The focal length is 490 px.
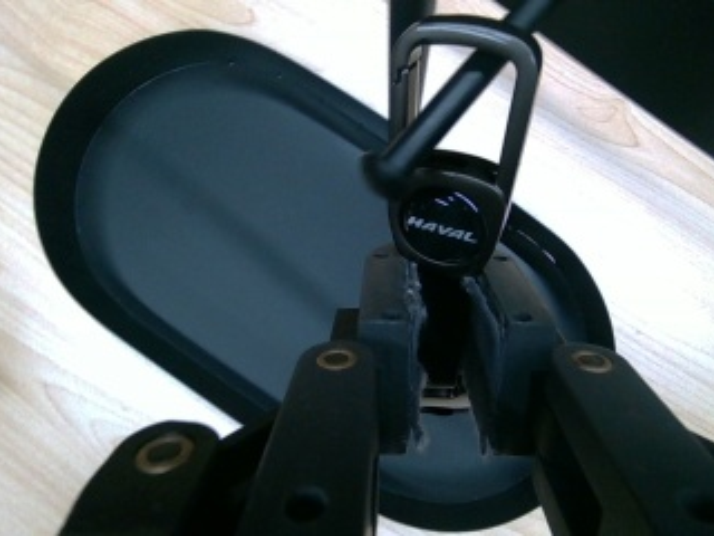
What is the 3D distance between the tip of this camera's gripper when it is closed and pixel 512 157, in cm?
4.3

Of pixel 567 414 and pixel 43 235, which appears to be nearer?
pixel 567 414

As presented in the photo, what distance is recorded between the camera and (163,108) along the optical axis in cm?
26.6

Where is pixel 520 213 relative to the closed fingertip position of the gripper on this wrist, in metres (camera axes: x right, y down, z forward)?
(0.061, -0.033, 0.116)

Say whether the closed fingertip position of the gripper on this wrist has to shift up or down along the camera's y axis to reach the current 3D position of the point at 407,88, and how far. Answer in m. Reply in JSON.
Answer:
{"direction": "up", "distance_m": 0.037}

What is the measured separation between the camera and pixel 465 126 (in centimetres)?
26.0

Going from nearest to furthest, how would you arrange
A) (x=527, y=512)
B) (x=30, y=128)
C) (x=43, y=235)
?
(x=527, y=512) < (x=43, y=235) < (x=30, y=128)

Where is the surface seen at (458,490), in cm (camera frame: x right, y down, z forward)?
(5.2, 11.2, 24.1)

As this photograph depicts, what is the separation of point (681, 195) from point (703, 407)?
4.46 inches

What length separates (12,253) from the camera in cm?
26.8

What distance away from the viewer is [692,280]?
24.5 centimetres

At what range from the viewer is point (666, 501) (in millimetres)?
46

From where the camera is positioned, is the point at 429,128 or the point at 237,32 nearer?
the point at 429,128

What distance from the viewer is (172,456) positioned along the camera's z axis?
0.061m

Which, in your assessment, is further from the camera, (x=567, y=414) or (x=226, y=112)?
(x=226, y=112)

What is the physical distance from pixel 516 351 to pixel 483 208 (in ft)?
0.077

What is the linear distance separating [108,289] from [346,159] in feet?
0.462

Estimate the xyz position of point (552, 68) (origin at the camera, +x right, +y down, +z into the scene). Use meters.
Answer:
(0.108, -0.111, 0.259)

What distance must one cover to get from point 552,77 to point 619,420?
0.814ft

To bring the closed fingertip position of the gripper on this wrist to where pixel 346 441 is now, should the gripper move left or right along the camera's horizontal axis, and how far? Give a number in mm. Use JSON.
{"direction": "left", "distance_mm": 19}

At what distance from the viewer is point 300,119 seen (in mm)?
260

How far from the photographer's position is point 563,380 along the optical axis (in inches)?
2.64

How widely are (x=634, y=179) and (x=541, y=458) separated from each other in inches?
9.03

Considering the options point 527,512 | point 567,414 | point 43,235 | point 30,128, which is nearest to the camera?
point 567,414

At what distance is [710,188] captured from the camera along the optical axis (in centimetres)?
24.8

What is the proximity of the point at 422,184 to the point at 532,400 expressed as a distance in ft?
0.129

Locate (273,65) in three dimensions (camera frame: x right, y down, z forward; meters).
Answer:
(-0.043, -0.106, 0.258)
